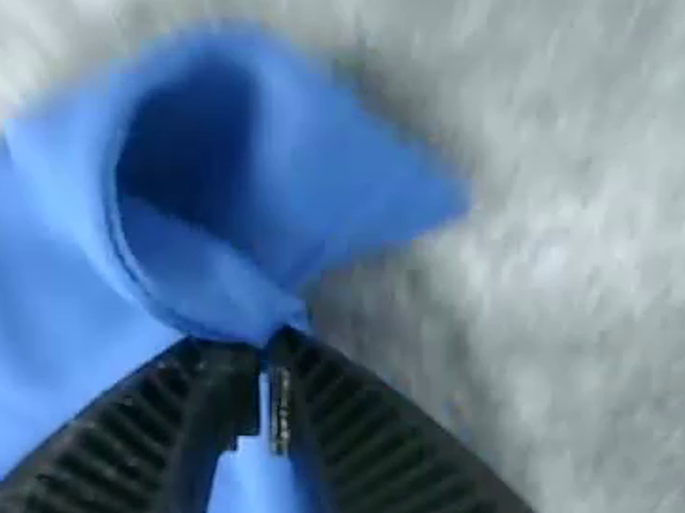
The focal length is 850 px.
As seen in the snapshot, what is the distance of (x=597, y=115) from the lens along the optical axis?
14.6 cm

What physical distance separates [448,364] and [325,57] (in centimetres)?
6.3

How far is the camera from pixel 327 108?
0.128 m

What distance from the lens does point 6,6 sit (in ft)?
0.460

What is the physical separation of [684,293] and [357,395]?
0.245 feet

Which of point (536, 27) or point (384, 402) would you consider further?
point (536, 27)

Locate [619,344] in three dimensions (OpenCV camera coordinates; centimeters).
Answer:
(5.2, 1.6, 16.3)

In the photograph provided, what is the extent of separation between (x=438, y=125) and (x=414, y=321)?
0.038 m

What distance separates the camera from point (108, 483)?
0.097m

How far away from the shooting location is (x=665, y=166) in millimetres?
150

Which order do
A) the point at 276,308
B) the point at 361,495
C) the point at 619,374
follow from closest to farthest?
the point at 361,495 → the point at 276,308 → the point at 619,374

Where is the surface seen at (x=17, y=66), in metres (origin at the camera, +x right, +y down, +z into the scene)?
(-0.056, -0.033, 0.145)

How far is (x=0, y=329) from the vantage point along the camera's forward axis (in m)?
0.154

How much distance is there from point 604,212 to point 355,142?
0.050 metres

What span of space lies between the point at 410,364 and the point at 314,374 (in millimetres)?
48

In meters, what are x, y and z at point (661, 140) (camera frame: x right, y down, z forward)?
(0.054, -0.020, 0.148)

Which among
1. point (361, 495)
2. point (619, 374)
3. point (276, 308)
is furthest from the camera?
point (619, 374)

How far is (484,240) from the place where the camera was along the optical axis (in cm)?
15.6

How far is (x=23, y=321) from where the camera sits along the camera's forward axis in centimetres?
15.4

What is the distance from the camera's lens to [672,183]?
151mm

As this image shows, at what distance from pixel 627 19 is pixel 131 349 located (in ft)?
0.332

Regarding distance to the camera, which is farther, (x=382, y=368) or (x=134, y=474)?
(x=382, y=368)
